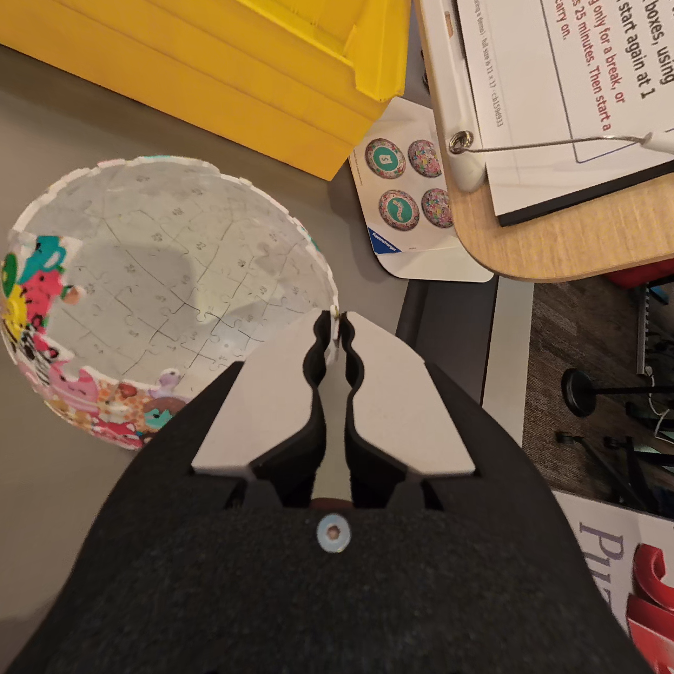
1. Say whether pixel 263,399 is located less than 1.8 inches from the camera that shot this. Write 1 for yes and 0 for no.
0
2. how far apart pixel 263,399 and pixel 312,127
8.7 inches
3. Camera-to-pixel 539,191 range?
5.4 inches
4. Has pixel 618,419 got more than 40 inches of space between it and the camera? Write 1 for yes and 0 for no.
1
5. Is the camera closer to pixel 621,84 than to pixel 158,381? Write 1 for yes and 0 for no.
0
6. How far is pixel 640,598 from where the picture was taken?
4.3 inches
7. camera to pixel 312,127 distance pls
8.4 inches
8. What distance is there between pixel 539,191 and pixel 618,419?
83.6 inches
